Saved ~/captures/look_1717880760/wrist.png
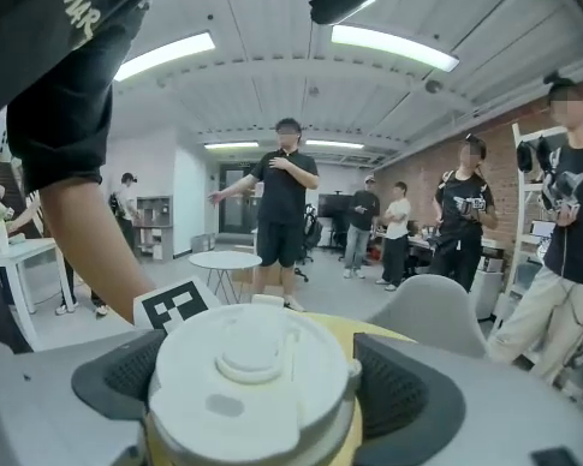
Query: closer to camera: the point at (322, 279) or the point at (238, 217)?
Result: point at (322, 279)
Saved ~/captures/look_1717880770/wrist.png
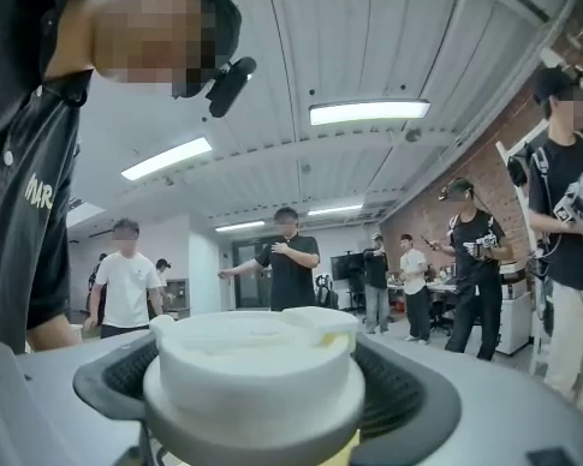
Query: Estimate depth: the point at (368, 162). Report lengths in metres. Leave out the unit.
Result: 3.03
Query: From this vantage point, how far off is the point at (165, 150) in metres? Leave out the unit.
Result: 1.51
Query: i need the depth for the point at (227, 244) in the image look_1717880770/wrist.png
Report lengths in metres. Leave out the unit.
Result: 5.29
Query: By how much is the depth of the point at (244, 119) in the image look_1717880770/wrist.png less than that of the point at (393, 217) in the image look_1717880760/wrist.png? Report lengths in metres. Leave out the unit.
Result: 0.82
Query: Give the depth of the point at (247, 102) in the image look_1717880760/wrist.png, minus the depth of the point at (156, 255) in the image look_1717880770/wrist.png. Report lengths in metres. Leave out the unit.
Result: -0.77
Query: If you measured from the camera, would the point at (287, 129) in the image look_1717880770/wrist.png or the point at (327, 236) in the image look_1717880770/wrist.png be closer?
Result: point at (287, 129) in the image look_1717880770/wrist.png
